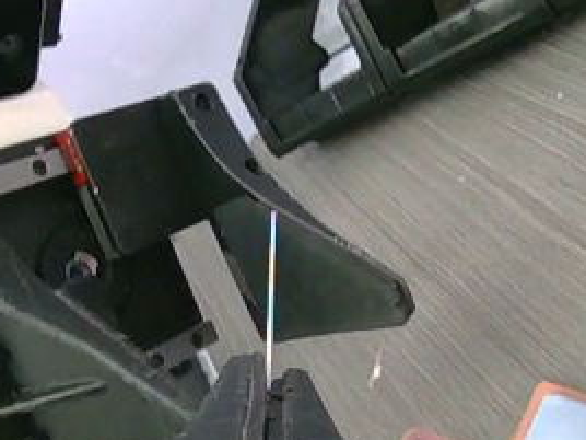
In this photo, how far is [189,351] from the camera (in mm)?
311

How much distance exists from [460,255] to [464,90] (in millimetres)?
123

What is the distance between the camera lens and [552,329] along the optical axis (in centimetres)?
41.2

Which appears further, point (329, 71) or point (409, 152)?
point (329, 71)

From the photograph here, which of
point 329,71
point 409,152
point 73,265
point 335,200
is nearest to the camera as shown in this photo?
point 73,265

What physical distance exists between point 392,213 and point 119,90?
0.320 m

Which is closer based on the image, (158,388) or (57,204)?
(158,388)

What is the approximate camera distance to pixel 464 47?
1.713 ft

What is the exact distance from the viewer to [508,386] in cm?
41.5

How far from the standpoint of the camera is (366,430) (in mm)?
474

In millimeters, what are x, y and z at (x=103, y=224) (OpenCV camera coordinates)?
(-65, 2, 295)

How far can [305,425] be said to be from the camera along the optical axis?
107mm

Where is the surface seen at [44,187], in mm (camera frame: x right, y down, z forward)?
(-85, -11, 295)

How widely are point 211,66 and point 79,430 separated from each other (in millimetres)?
570

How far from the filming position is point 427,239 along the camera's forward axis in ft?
1.682

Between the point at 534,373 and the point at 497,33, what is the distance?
0.206 metres

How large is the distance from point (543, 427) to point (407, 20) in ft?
0.989

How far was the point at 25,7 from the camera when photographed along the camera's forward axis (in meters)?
0.287

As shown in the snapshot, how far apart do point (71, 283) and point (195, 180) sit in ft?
0.204

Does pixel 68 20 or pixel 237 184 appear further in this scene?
pixel 68 20

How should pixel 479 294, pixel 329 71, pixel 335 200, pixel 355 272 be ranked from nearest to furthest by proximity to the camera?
pixel 355 272 → pixel 479 294 → pixel 335 200 → pixel 329 71

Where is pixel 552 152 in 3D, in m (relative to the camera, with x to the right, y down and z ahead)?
(0.140, -0.036, 0.468)

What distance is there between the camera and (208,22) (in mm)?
755
